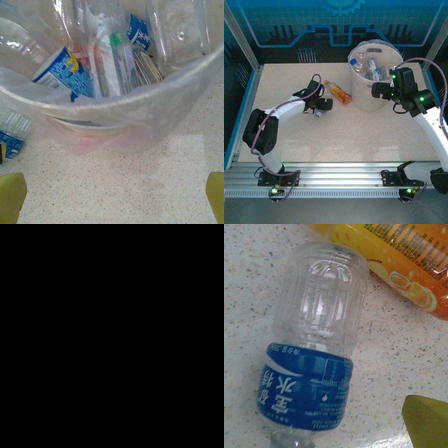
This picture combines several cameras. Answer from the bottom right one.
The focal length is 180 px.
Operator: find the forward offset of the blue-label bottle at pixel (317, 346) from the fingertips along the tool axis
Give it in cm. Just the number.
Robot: 2.8
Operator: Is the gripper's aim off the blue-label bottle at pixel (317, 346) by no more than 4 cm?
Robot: Yes.
